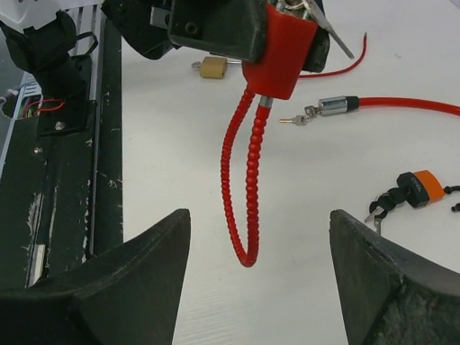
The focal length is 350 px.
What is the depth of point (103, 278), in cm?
7.7
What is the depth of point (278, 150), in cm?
50.6
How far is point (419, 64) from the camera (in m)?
0.625
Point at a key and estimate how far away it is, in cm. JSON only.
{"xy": [311, 5], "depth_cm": 12.4}
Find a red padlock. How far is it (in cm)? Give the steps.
Position in the image: (271, 77)
Opposite edges: (261, 94), (292, 16)
Span in pixels = sqrt((292 - 261)^2 + (94 - 16)^2) = 84 px
Actual span ≈ 2.9 cm
Depth = focal length * actual span / span in pixels = 350 * 2.9 / 84 = 12.1 cm
